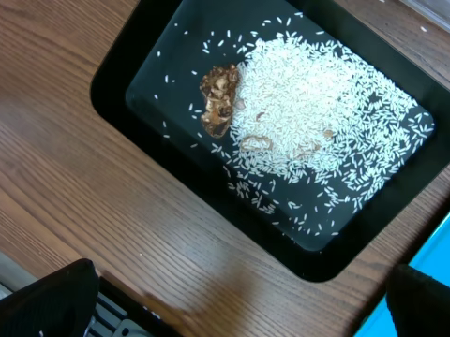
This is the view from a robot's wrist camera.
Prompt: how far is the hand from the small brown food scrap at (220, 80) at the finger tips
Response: 19 cm

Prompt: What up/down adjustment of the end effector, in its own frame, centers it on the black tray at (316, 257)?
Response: 13 cm down

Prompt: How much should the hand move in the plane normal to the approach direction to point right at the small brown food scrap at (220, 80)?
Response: 2 cm to the left, then 3 cm up

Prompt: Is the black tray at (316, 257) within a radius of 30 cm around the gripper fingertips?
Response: Yes

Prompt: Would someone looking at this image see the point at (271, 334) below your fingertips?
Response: Yes

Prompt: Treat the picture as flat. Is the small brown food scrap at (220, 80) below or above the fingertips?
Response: Above

